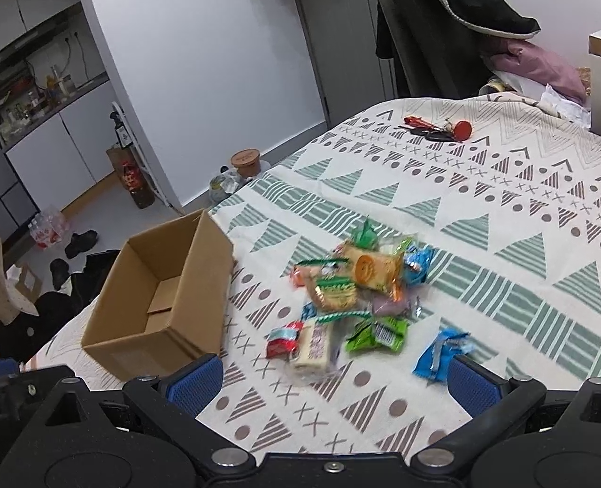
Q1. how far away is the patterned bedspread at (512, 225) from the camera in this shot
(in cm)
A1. Around 39cm

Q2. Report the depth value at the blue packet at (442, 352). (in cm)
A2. Around 28cm

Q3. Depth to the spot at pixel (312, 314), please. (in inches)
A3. Around 14in

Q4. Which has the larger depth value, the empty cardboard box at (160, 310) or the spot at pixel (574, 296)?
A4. The empty cardboard box at (160, 310)

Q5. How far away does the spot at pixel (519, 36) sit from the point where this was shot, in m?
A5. Around 0.61m

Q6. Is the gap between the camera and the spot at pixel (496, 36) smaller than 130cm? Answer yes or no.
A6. Yes

